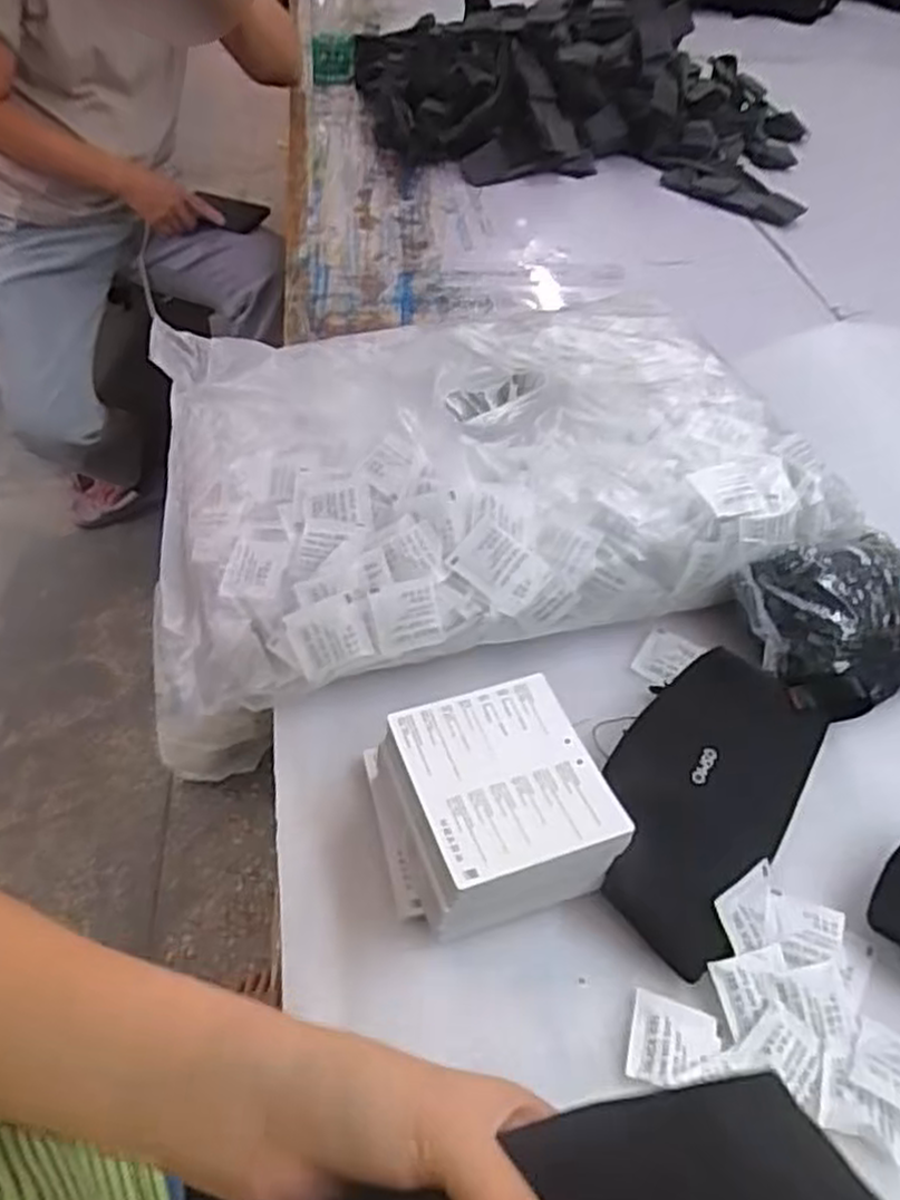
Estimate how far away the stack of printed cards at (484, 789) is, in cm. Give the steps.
Endpoints: (391, 882), (630, 816)
True span ≈ 12.8 cm
Span in the image = √((630 − 391)² + (882 − 816)²) = 248 px
Focal length ≈ 830 px
Depth = focal length × true span ÷ span in the image = 830 × 12.8 ÷ 248 = 42.8 cm
